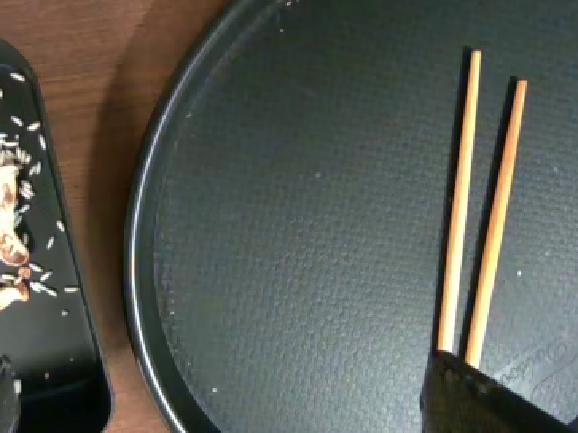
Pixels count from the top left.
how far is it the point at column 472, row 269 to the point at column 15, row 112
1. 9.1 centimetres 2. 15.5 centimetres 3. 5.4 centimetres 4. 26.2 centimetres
4
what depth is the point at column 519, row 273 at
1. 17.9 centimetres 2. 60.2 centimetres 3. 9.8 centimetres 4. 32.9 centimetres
4
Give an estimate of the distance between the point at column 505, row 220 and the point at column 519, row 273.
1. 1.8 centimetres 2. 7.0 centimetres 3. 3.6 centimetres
3
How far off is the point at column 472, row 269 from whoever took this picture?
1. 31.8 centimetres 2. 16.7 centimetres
1
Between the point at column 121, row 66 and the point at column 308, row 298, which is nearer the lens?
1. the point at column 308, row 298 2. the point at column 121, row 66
2
